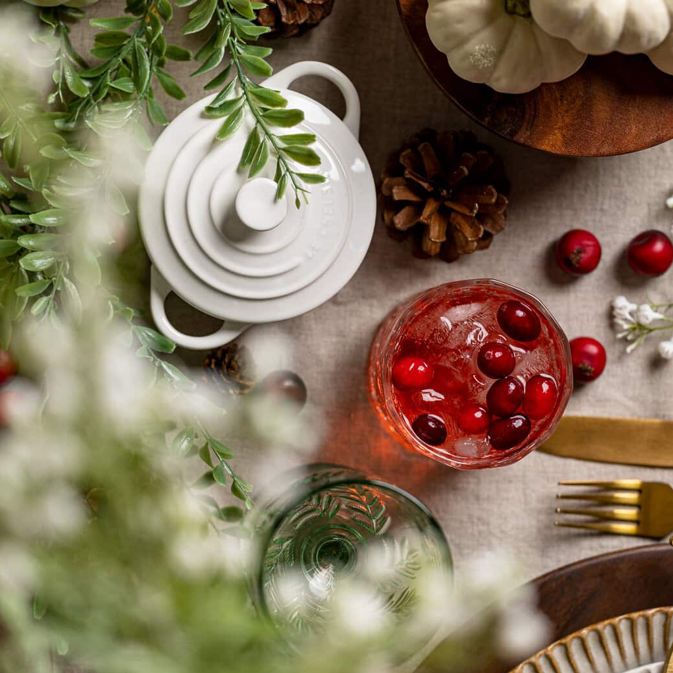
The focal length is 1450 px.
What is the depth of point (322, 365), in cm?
69.5
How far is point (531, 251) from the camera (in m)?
0.705
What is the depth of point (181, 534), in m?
0.470
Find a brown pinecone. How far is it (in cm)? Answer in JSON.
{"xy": [445, 194], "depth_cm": 67.4}
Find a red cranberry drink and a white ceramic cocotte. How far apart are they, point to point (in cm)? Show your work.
Red cranberry drink: pixel (472, 374), depth ≈ 66.1 cm
White ceramic cocotte: pixel (246, 219), depth ≈ 61.6 cm
Offset in the image plane ≈ 12.0 cm
Depth offset = 66.1 − 61.6 = 4.5 cm
Distance = √(offset in the image plane² + depth offset²) = √(12.0² + 4.5²) = 12.8 cm
